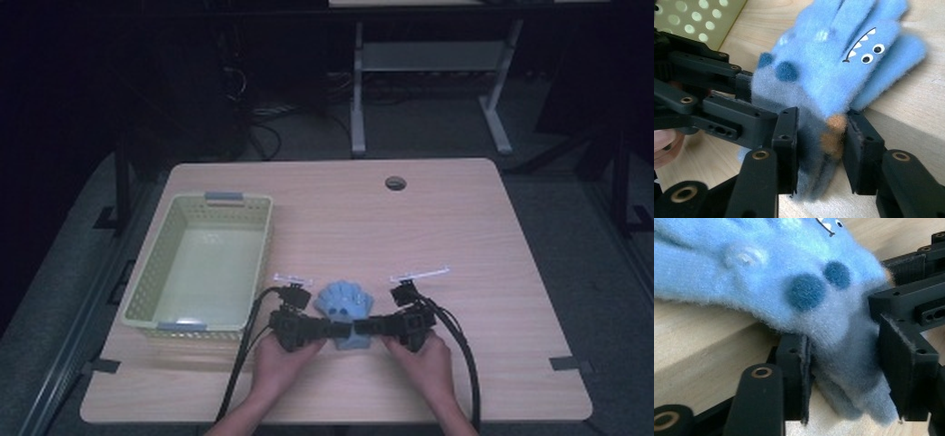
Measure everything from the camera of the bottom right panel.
Query: I'd like to know the distance between the blue fuzzy glove at (772,268) and point (799,365). Reply in plain English.
Result: About 3.5cm apart.
Query: Could you estimate how far the blue fuzzy glove at (772,268) is from the camera? Reply in plain English.
Result: I'd say 8.3cm.
Query: What's the range from the camera to point (892,232)? Reply in plain English.
Result: Its depth is about 19.3cm.
Query: the camera and point (917,279) less than 5cm apart?
Result: No
Query: I want to know how far point (933,287) is from the camera. Reply in plain English.
Result: It's about 9.1cm away.
